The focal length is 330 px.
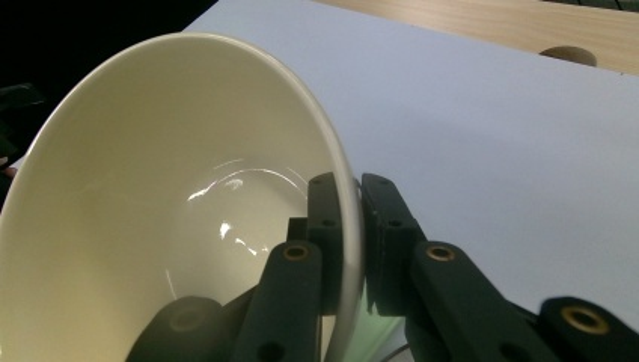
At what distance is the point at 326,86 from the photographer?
0.36m

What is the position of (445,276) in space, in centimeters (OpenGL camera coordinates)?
(2.4, -1.8, -6.3)

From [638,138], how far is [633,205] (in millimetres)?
56

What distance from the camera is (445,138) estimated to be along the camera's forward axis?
27.6 cm

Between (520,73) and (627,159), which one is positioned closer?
(627,159)

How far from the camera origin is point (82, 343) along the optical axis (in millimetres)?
126

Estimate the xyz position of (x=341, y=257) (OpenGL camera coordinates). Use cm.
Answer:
(0.5, -1.8, -7.7)

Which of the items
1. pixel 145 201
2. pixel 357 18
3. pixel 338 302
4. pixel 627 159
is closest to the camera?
pixel 338 302

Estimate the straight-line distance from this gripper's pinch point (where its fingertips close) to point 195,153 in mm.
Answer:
80

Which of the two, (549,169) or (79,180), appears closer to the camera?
(79,180)

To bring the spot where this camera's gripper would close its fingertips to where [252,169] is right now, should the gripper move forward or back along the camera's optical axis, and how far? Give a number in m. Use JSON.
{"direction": "forward", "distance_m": 0.028}

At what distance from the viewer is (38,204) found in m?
0.13

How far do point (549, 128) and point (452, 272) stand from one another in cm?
24.7

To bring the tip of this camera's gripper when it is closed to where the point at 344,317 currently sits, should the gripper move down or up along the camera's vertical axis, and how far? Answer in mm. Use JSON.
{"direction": "down", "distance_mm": 21}

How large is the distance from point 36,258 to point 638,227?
31.2 cm

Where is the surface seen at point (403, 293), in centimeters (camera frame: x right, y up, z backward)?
(1.9, -2.5, -7.5)

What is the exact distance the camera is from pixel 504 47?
0.31 m

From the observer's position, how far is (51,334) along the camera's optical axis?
0.387 feet

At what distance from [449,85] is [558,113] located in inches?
3.58

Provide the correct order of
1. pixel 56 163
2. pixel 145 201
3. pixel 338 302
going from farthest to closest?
pixel 145 201 → pixel 56 163 → pixel 338 302

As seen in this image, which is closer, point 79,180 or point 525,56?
point 79,180

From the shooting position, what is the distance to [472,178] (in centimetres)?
24.9

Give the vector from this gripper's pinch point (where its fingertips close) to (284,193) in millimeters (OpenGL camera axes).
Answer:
(-23, 3, -20)

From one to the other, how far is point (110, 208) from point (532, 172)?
267mm

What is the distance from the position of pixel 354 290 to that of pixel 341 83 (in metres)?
0.31

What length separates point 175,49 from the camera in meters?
0.10

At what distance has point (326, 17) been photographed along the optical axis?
1.439 feet
